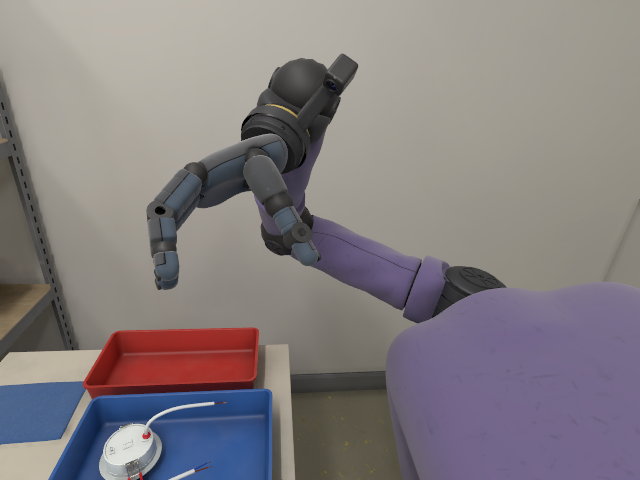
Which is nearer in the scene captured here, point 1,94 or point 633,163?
point 1,94

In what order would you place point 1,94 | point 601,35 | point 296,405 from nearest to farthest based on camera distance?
point 1,94, point 601,35, point 296,405

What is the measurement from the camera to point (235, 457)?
619 mm

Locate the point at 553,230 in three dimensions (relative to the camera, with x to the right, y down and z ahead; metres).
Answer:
(0.923, -0.038, 1.479)

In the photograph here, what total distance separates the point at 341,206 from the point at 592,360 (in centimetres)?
101.7

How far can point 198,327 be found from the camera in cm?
149.3

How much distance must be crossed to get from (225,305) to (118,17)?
3.237 feet

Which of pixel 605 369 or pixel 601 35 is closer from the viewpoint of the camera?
pixel 605 369

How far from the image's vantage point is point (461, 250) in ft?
4.831

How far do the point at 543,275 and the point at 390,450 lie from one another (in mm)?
951

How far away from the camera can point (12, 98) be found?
108.0 cm

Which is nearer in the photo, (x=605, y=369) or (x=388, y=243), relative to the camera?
(x=605, y=369)

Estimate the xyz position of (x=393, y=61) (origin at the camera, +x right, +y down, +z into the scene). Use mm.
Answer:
(226, -548, 1149)

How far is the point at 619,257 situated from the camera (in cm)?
154.4

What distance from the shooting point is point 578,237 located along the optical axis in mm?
1507

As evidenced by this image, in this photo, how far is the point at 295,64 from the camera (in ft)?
1.174

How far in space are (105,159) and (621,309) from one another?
1.310 metres

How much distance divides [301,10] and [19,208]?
1.086 metres

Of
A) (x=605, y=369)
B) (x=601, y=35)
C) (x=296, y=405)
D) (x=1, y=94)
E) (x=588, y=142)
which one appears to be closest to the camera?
(x=605, y=369)

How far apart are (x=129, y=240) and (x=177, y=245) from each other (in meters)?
0.160

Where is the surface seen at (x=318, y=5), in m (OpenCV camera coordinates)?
(-0.004, -0.667, 1.064)

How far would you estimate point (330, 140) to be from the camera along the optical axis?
48.50 inches

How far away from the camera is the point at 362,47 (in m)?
1.123
